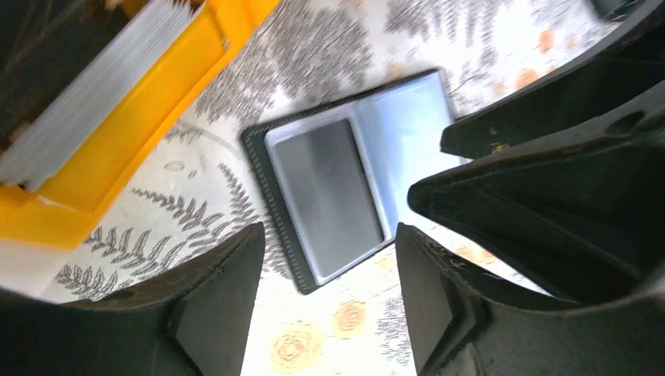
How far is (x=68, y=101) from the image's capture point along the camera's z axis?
0.115 meters

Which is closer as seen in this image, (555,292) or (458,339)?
(458,339)

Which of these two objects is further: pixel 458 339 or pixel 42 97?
pixel 42 97

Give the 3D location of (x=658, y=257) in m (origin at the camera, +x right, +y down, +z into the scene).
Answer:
(0.089, 0.019, 0.093)

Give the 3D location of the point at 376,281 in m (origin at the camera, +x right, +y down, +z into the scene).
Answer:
(0.030, 0.065, 0.242)

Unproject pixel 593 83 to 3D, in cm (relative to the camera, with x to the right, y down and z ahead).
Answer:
(10.6, -4.3, 13.9)

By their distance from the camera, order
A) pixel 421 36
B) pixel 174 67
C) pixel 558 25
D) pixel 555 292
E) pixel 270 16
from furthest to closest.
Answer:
pixel 558 25
pixel 421 36
pixel 270 16
pixel 174 67
pixel 555 292

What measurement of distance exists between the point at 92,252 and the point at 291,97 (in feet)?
0.422

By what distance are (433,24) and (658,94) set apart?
0.196 metres

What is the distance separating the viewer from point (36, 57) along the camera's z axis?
149mm

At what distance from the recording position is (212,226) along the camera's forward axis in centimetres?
18.8

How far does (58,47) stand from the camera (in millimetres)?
151

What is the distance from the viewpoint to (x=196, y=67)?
0.479ft

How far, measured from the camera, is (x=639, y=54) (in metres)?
0.128

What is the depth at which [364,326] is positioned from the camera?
23.9cm

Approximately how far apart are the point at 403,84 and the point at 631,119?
0.157 metres

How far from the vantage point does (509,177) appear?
0.113 metres

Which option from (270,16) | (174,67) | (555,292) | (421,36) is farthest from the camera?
(421,36)

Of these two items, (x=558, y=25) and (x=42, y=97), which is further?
(x=558, y=25)

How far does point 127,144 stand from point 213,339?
0.288 ft

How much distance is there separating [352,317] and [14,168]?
0.192 meters

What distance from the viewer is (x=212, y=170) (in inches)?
7.34
